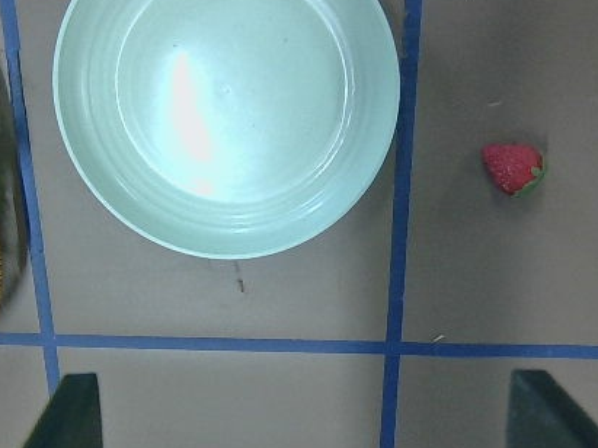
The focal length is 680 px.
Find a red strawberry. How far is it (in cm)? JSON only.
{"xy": [512, 165], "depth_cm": 38.7}
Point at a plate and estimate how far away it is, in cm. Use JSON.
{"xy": [224, 63], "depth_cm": 40.1}
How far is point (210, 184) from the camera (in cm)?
42.3
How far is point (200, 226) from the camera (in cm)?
42.4
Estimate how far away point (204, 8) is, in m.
0.391
